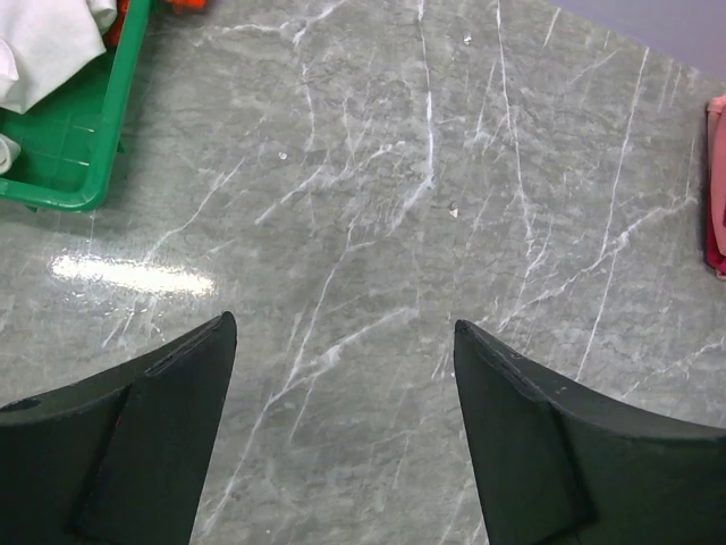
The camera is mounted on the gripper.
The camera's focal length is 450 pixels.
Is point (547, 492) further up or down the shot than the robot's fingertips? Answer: Point (547, 492) is further down in the shot.
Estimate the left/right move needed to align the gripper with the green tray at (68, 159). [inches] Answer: Looks like 8.6 inches left.
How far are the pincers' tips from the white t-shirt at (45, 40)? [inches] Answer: 12.1 inches from the fingertips.
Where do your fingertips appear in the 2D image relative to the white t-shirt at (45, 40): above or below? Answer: In the 2D image, the fingertips are below the white t-shirt at (45, 40).
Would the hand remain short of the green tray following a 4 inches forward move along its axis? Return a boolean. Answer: True
